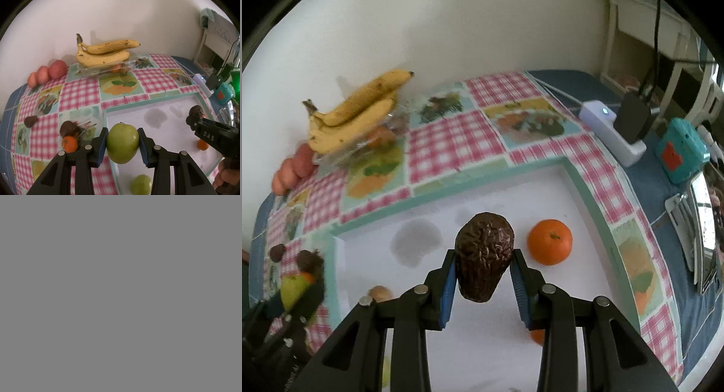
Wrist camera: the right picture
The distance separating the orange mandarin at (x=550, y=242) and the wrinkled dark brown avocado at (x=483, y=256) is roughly 63 mm.
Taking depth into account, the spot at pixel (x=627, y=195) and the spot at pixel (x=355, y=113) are 417 mm apart.
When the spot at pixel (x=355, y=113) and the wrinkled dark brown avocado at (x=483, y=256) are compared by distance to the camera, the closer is the wrinkled dark brown avocado at (x=483, y=256).
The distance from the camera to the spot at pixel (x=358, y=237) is 192 mm.
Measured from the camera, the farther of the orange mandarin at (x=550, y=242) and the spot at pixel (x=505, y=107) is the spot at pixel (x=505, y=107).
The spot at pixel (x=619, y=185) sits 180 mm from the camera.
